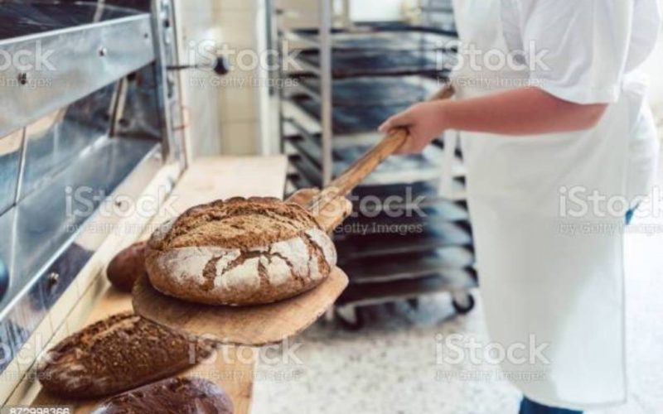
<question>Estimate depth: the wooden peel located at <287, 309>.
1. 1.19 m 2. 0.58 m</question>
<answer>1</answer>
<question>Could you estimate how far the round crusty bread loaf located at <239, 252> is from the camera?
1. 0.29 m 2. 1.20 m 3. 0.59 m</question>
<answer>2</answer>
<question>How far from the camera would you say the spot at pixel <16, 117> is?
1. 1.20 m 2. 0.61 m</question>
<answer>1</answer>
